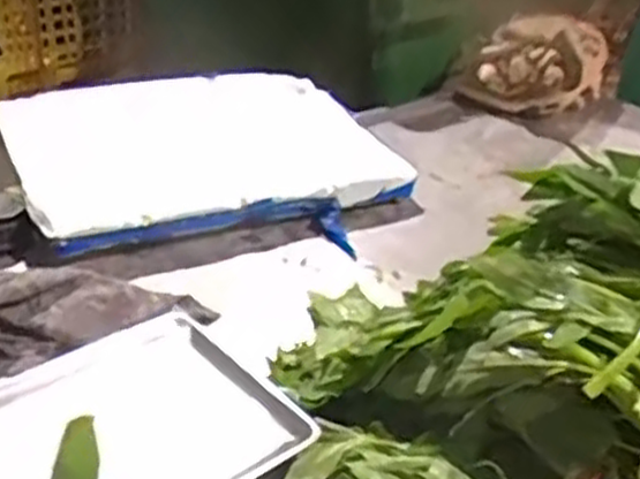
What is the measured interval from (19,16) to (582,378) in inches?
96.69

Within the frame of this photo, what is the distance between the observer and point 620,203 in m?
0.859

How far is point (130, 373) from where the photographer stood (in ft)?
2.940

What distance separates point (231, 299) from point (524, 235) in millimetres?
413

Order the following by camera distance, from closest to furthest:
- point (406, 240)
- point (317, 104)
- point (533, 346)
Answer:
1. point (533, 346)
2. point (406, 240)
3. point (317, 104)

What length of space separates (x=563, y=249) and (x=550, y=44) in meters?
1.063

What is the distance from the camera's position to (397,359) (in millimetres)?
834

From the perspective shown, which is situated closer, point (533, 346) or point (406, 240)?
point (533, 346)

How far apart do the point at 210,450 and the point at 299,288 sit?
41.5 cm

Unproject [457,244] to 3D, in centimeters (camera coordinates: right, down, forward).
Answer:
(22.4, 0.8, 142.1)

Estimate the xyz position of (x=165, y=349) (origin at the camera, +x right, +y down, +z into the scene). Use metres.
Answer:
(-0.157, 0.112, 0.894)

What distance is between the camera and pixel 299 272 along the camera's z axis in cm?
125.2

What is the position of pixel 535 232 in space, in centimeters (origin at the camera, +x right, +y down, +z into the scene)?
(24.1, -0.8, 97.2)

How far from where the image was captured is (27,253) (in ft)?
4.190

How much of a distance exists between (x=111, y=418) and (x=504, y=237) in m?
0.484

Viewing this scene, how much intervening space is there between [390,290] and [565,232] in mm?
381

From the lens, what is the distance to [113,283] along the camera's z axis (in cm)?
115.4

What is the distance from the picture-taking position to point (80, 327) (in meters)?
1.104

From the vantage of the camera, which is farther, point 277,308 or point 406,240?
point 406,240

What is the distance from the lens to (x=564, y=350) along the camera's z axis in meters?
0.739

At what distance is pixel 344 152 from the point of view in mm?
1661

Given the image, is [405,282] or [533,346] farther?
[405,282]

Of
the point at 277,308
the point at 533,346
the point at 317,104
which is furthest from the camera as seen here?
the point at 317,104
